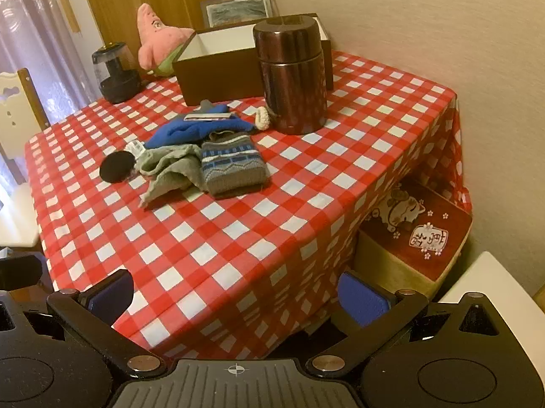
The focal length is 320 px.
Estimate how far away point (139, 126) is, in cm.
70.4
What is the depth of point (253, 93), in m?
0.67
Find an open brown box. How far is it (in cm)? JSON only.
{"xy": [236, 61], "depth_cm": 62.1}
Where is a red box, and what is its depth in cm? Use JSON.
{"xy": [422, 238], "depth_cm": 60.3}
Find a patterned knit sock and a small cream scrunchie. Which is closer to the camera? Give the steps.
Patterned knit sock: pixel (232, 163), depth ≈ 48.6 cm
Small cream scrunchie: pixel (262, 117), depth ≈ 56.3 cm
Compare the depths: 48.6 < 56.3
Closer: patterned knit sock
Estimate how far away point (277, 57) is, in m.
0.46
